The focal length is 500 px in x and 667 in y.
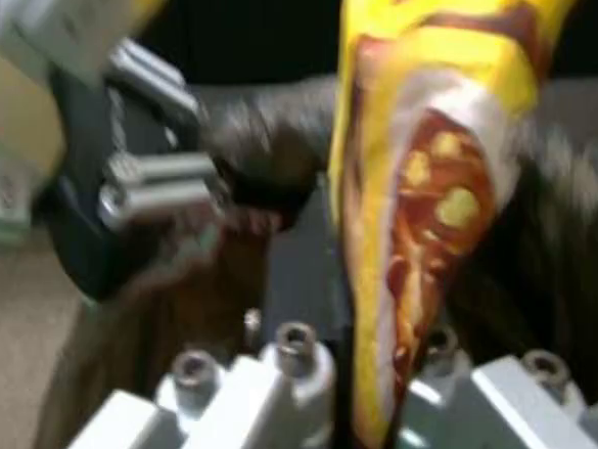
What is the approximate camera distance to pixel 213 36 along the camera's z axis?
555 millimetres

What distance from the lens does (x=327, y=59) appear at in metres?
0.57

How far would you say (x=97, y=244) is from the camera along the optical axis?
19.9 cm

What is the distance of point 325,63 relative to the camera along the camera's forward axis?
0.57 m

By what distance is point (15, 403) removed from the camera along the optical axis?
1.846 feet

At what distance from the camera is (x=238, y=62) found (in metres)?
0.57
